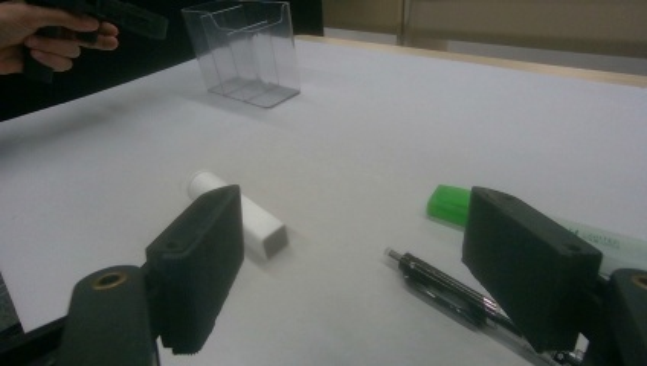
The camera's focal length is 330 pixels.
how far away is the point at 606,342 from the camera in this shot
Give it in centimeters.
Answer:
I'd estimate 6.1 centimeters.
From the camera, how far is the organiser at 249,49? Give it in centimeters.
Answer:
Somewhere near 35.1 centimeters.
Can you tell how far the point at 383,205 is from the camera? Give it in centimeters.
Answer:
The depth is 23.5 centimeters.
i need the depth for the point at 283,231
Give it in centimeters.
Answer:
About 20.3 centimeters.
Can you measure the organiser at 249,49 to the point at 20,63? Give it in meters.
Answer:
Estimated: 0.249 meters.
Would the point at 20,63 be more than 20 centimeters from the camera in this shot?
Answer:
Yes.
